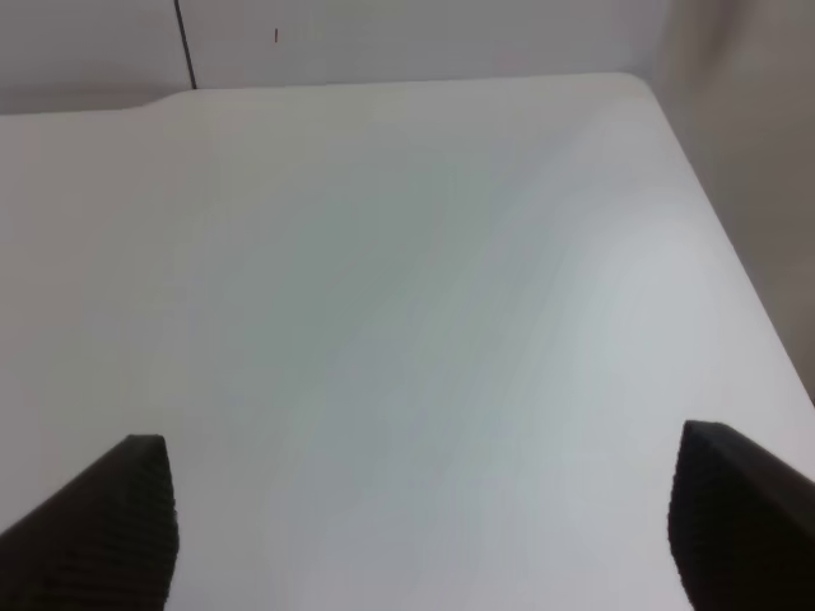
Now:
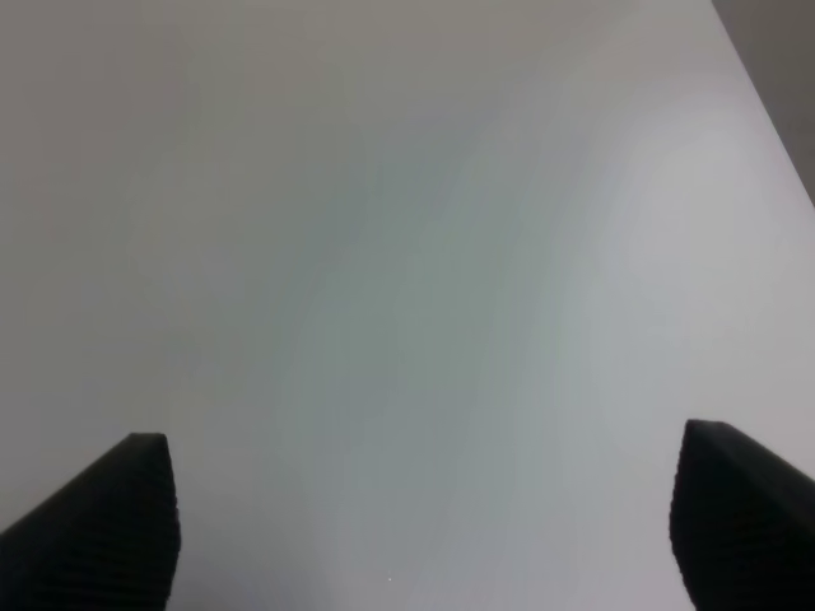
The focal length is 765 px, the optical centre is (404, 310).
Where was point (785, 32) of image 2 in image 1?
[737, 142]
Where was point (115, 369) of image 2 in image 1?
hidden
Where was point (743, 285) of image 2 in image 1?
[698, 382]
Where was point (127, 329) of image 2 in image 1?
[123, 427]
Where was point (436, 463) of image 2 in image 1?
[414, 556]
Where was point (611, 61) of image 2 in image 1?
[574, 174]
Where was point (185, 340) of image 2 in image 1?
[177, 437]
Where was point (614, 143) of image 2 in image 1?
[578, 249]
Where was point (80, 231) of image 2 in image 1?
[80, 333]
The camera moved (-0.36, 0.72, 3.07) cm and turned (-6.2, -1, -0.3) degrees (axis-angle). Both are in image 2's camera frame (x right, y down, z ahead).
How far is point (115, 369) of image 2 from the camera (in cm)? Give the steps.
Match in image 1: hidden, so can't triangulate
Depth by eye ≈ 38.1 cm
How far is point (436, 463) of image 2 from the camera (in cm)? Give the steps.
Match in image 1: (414, 556)
Lens distortion: small
Without the rotation = (414, 556) rotated by (6.2, 1, 0.3) degrees = (426, 468)
Shift in x = 426 − 436 = -10 px
Pixels from centre = 426 − 404 = 22 px
Depth = (focal length × move right − pixels from centre × move ahead) ÷ shift = (765 × (-0.36) − 22 × 3.07) ÷ (-10) = (-275.4 − 67.54) ÷ (-10) = -342.94 ÷ (-10) = 34.3 cm
